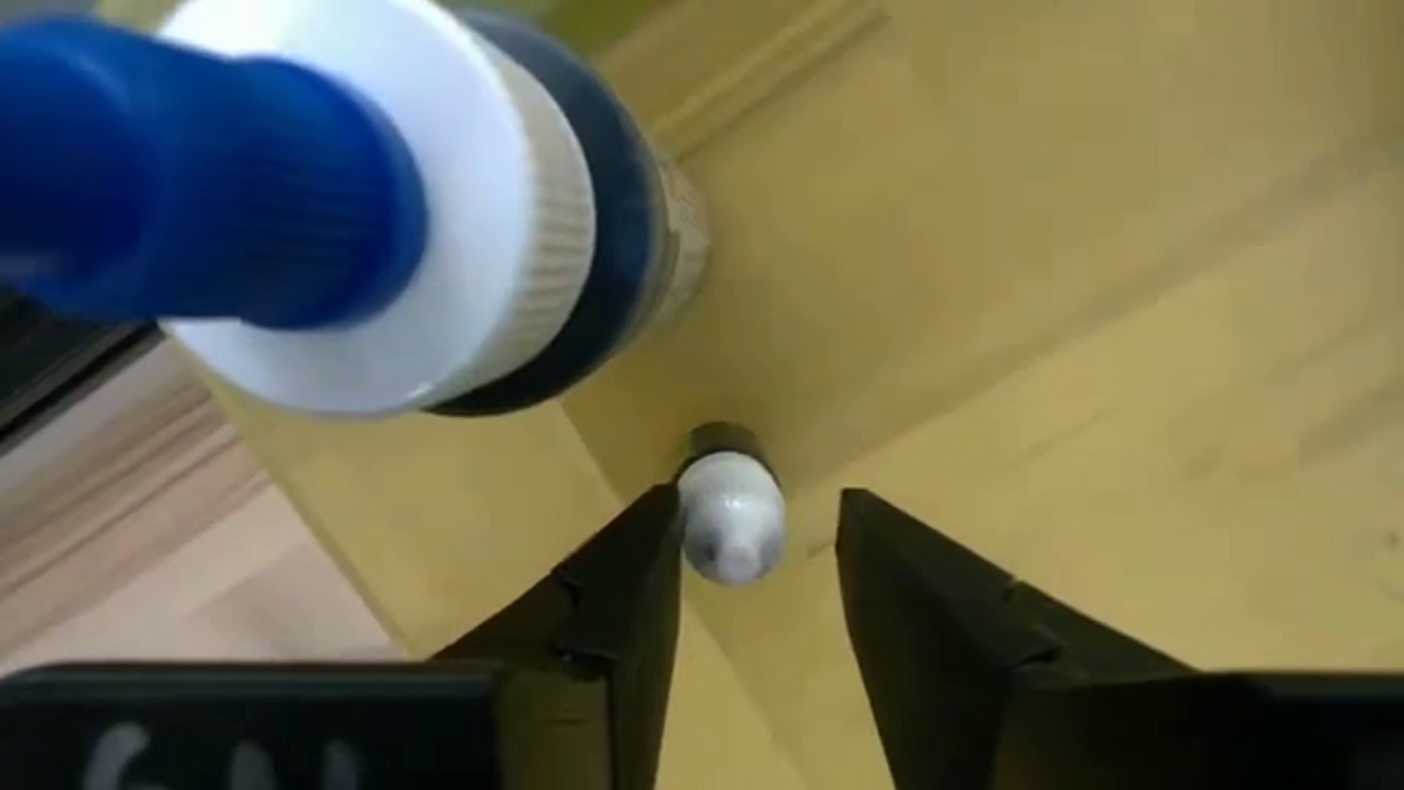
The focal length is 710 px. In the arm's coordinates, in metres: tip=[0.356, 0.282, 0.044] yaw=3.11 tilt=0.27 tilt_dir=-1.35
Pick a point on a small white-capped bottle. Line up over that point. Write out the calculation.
Small white-capped bottle: pixel (729, 512)
Going straight down, the gripper lands at: (773, 525)
Offset right in the picture ≈ -0.006 m
Offset up in the picture ≈ 0.003 m
Picture right, in the arm's axes = (cos(yaw), sin(yaw)) = (cos(3.11), sin(3.11)) = (-1.000, 0.032)
Picture up, in the arm's axes = (-sin(yaw), cos(yaw)) = (-0.032, -1.000)
Move = offset right × picture right + offset up × picture up = -0.006 × (-1.000, 0.032) + 0.003 × (-0.032, -1.000) = (0.006, -0.003) m
Goal = tip + move = (0.356, 0.282) + (0.006, -0.003) = (0.362, 0.279) m
Distance to move = √(0.006² + (-0.003)²) = 0.007 m
Lined up already (within 0.02 m)? 0.007 < 0.02, so yes
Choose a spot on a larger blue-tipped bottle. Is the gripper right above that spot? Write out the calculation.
Larger blue-tipped bottle: pixel (330, 187)
Going straight down, the gripper lands at: (773, 525)
Offset right in the picture ≈ -0.023 m
Offset up in the picture ≈ 0.035 m
Picture right, in the arm's axes = (cos(yaw), sin(yaw)) = (cos(3.11), sin(3.11)) = (-1.000, 0.032)
Picture up, in the arm's axes = (-sin(yaw), cos(yaw)) = (-0.032, -1.000)
Move = offset right × picture right + offset up × picture up = -0.023 × (-1.000, 0.032) + 0.035 × (-0.032, -1.000) = (0.022, -0.036) m
Goal = tip + move = (0.356, 0.282) + (0.022, -0.036) = (0.378, 0.246) m
Distance to move = √(0.022² + (-0.036)²) = 0.042 m
Lined up (within 0.02 m)? 0.042 ≥ 0.02, so no
